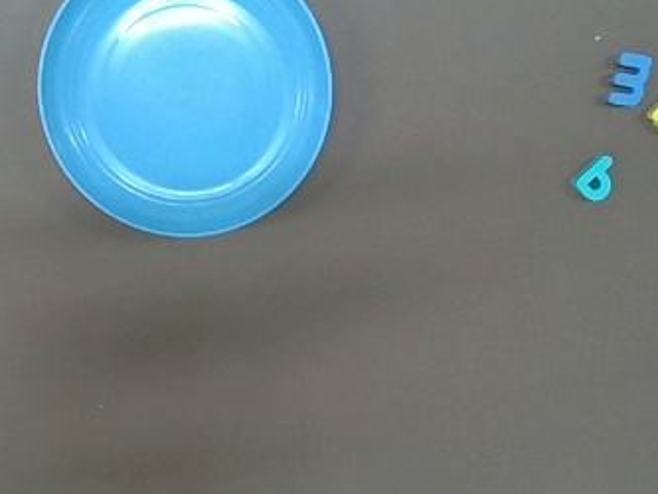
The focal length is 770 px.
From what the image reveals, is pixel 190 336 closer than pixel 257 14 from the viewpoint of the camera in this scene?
No

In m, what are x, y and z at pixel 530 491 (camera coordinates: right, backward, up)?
(0.164, -0.663, -0.202)

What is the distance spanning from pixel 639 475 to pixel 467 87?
0.360 meters

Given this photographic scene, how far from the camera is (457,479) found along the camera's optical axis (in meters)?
0.649

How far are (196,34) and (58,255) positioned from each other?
0.189 m

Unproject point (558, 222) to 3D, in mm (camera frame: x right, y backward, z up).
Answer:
(169, -602, 19)

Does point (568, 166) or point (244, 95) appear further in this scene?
point (568, 166)

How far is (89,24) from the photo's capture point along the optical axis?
0.496 meters

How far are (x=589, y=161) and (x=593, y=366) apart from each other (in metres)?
0.166

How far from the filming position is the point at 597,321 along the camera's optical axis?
2.069 ft

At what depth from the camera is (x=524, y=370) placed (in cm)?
63.2

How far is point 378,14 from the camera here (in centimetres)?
53.8

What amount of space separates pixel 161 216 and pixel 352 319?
168mm

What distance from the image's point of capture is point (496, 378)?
0.630 meters

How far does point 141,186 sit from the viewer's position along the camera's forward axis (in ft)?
1.739

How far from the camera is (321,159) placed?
1.829ft

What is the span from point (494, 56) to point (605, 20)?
0.266ft

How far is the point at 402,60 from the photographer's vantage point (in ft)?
1.801

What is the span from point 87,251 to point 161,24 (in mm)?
172

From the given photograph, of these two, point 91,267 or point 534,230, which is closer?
point 91,267

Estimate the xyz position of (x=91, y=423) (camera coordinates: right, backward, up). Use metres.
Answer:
(-0.186, -0.582, -0.139)

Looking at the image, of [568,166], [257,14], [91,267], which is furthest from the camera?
[568,166]

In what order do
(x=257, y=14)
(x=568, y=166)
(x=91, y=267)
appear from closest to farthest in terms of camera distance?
1. (x=257, y=14)
2. (x=91, y=267)
3. (x=568, y=166)
